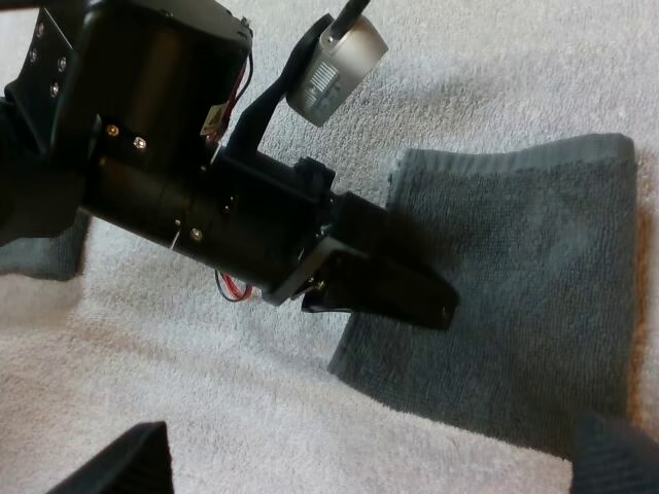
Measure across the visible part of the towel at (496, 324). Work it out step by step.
True span ≈ 15.9 cm
Endpoints: (466, 427), (549, 145)
Span in pixels = √((549 - 466)² + (427 - 145)²) = 294 px
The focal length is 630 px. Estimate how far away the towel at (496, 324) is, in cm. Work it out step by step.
Depth = focal length × true span / span in pixels = 630 × 15.9 / 294 = 34.1 cm
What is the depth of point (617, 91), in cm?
34.0
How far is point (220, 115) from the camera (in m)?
0.26
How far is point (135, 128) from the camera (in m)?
0.24
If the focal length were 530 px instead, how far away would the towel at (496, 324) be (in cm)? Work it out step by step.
Depth = focal length × true span / span in pixels = 530 × 15.9 / 294 = 28.7 cm
